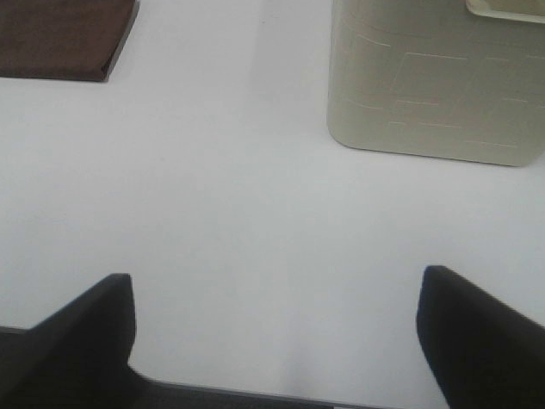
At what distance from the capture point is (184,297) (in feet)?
1.12

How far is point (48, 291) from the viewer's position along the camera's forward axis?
34.1cm

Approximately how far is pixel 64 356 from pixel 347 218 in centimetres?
32.2

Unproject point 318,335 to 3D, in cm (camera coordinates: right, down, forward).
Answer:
(3.5, 9.9, 33.2)

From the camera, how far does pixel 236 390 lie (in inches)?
12.18

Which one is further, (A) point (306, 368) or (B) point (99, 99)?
(B) point (99, 99)

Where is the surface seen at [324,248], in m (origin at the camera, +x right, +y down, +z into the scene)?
(0.044, 0.038, 0.371)

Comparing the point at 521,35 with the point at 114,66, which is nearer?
the point at 521,35

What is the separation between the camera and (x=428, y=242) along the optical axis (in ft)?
1.24

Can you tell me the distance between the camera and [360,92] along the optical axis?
361mm

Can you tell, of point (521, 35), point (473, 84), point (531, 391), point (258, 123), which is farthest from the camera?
point (258, 123)

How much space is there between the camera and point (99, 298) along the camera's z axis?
0.10 metres

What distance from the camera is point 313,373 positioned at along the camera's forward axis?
1.043 feet

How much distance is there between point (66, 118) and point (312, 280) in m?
0.29

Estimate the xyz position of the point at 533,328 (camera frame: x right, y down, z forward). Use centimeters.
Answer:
(5.1, 2.4, 8.6)

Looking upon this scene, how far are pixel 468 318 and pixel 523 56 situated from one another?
280mm

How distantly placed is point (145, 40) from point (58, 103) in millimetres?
128

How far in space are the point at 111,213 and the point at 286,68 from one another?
252 millimetres

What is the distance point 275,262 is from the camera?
36.1 cm

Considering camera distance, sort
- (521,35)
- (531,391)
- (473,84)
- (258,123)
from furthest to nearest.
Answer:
(258,123) → (473,84) → (521,35) → (531,391)

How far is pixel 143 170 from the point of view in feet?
1.33

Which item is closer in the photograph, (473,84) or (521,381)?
(521,381)

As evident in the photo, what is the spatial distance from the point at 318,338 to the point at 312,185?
0.14 m
